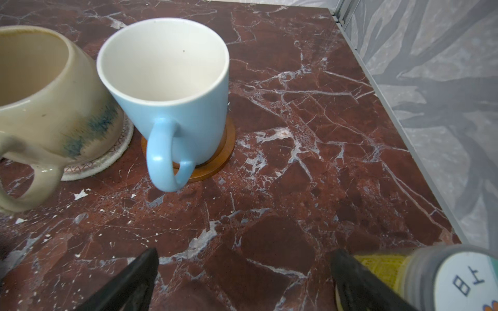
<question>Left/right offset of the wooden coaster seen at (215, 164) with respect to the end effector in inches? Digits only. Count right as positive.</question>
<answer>-1.1</answer>
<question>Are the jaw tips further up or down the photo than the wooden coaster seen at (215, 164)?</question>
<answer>down</answer>
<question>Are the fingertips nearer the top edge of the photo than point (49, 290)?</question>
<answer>yes</answer>
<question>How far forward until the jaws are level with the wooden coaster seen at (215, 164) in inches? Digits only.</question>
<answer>4.4</answer>
